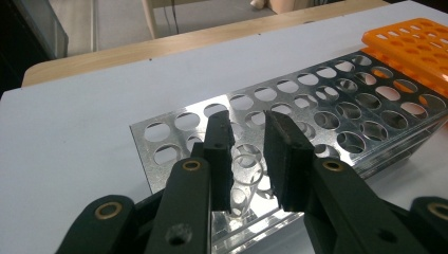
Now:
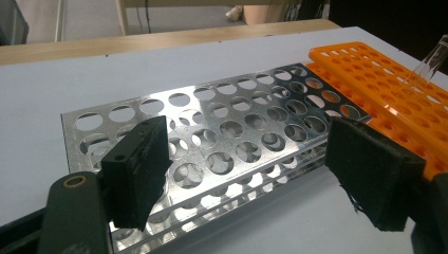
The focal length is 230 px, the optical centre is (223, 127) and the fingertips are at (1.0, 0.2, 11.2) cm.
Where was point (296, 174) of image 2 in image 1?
[367, 174]
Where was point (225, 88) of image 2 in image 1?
[285, 85]
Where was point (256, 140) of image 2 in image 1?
[331, 141]
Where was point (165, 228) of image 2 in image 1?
[239, 240]
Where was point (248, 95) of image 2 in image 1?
[313, 92]
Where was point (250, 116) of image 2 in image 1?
[320, 115]
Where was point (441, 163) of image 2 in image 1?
out of view
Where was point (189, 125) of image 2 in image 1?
[257, 129]
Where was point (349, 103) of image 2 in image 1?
[429, 92]
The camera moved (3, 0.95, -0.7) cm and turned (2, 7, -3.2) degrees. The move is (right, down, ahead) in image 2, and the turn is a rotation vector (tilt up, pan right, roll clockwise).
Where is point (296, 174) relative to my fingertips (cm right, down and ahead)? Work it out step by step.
In image 1: (367, 174)
Lens distortion: small
Without the rotation = (367, 174) rotated by (-2, -7, 3.2) degrees = (329, 186)
Disparity in x = 329 - 296 = 33 px
Pixels from centre = 329 - 223 = 106 px
Depth = (focal length · move right - pixels from centre · move ahead) / disparity = (230 · 3 - 106 · (-0.7)) / 33 = (690 - (-74.2)) / 33 = 764.2 / 33 = 23.2 cm
Right of the camera = (x - centre x) · depth / focal length = (296 - 223) · 23.2 / 230 = 7.4 cm
Down from the camera = (y - centre y) · depth / focal length = (174 - 127) · 23.2 / 230 = 4.7 cm
Offset = (right, down, depth) - fingertips = (7.4, 4.7, 23.2) - (1.0, 0.2, 11.2) = (6.4, 4.5, 12.0) cm
Between the fingers? no
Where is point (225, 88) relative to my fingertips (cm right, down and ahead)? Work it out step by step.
In image 1: (285, 85)
Lens distortion: small
Without the rotation = (285, 85) rotated by (-2, -7, 3.2) degrees = (257, 97)
Disparity in x = 257 - 225 = 32 px
Pixels from centre = 257 - 223 = 34 px
Depth = (focal length · move right - pixels from centre · move ahead) / disparity = (230 · 3 - 34 · (-0.7)) / 32 = (690 - (-23.8)) / 32 = 713.8 / 32 = 22.3 cm
Right of the camera = (x - centre x) · depth / focal length = (225 - 223) · 22.3 / 230 = 0.2 cm
Down from the camera = (y - centre y) · depth / focal length = (88 - 127) · 22.3 / 230 = -3.8 cm
Offset = (right, down, depth) - fingertips = (0.2, -3.8, 22.3) - (1.0, 0.2, 11.2) = (-0.8, -4.0, 11.1) cm
Between the fingers? no
